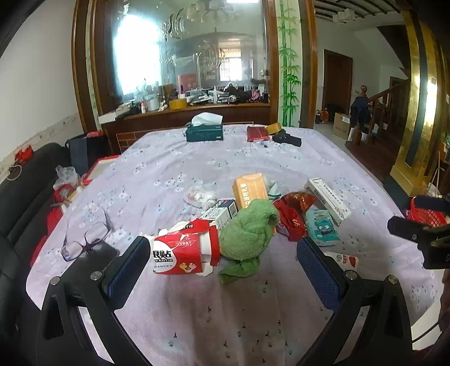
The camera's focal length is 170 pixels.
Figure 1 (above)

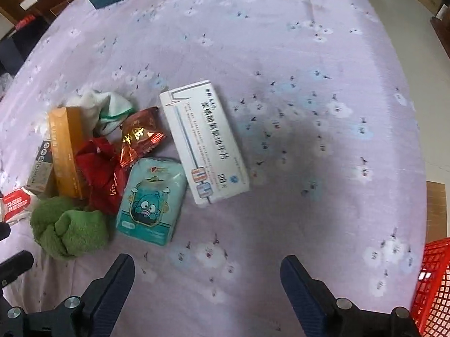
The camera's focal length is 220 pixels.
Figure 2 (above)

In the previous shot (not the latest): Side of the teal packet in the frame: right.
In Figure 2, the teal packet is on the left.
